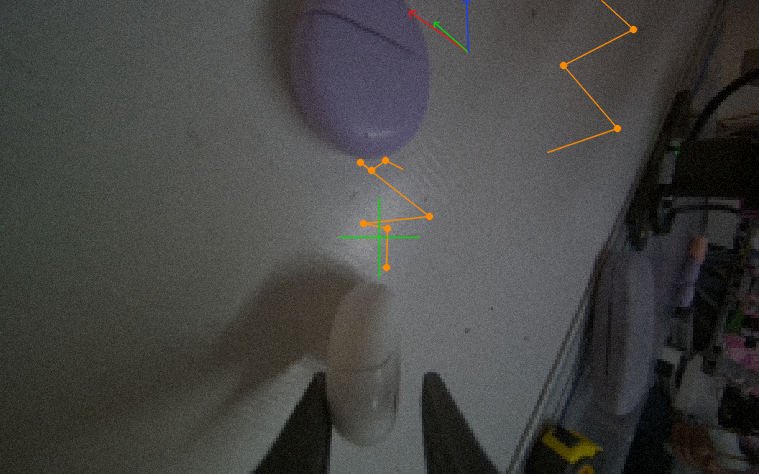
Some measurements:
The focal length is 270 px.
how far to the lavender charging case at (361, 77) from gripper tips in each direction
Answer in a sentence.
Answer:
The end effector reaches the lavender charging case at (361, 77) with its fingertips after moving 0.2 inches left, 3.6 inches up and 1.1 inches forward.
